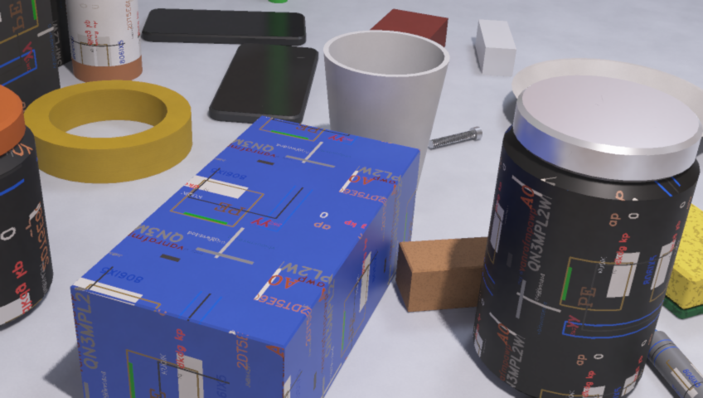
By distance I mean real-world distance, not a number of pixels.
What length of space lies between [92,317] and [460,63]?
18.86 inches

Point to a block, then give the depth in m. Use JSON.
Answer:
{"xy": [495, 48], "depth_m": 0.735}

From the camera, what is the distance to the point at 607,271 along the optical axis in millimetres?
363

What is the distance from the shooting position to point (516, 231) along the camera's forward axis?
0.376 metres

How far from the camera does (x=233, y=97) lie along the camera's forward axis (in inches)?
25.98

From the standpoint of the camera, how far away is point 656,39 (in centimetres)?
84.7

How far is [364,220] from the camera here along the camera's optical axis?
0.413 meters

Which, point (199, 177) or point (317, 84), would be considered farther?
point (317, 84)

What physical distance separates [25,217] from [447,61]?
246mm

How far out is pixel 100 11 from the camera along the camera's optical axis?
65.8 cm

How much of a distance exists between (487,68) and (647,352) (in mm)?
382

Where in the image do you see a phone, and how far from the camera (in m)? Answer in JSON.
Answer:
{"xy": [225, 26], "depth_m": 0.789}

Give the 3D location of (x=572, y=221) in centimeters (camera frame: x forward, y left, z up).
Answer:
(35.5, -8.8, -0.9)

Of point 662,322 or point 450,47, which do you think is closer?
point 662,322

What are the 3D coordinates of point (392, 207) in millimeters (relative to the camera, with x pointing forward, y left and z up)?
(447, -21, -4)

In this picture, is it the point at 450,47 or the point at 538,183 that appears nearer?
the point at 538,183

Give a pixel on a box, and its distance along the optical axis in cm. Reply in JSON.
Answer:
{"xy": [440, 273], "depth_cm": 45.1}

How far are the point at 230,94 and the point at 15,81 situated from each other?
150mm

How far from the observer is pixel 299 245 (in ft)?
1.284

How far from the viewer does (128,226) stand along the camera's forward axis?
51.6 cm

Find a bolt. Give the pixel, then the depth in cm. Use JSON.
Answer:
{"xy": [457, 138], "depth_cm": 62.7}
